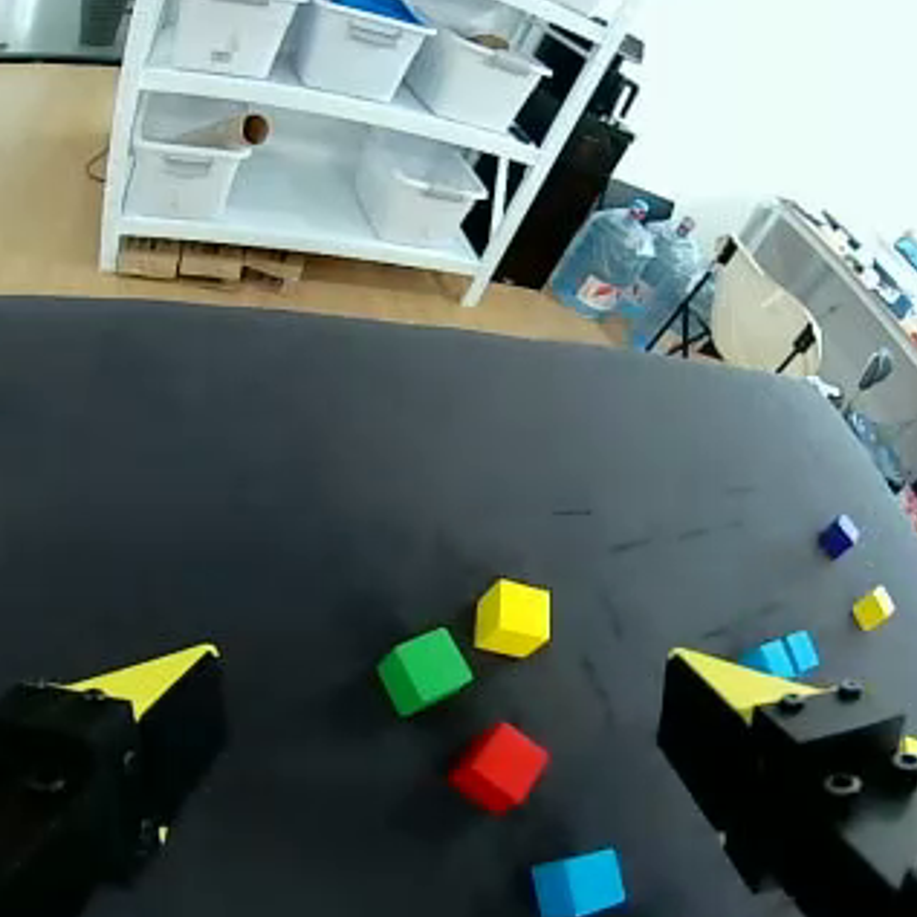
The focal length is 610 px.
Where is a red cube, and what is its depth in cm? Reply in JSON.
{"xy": [501, 768], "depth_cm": 24.6}
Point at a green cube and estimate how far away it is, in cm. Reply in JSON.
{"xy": [423, 669], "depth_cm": 26.5}
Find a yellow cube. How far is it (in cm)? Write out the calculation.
Pixel: (513, 611)
Endpoints: (475, 617), (548, 617)
Size in the image = 548 - 475 = 73 px
Actual size: about 3.9 cm
Depth = focal length * actual size / size in the image = 610 * 3.9 / 73 = 32.6 cm
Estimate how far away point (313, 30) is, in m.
1.121
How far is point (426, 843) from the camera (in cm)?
23.4
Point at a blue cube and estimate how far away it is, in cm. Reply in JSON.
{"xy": [577, 886], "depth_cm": 21.5}
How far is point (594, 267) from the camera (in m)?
2.034
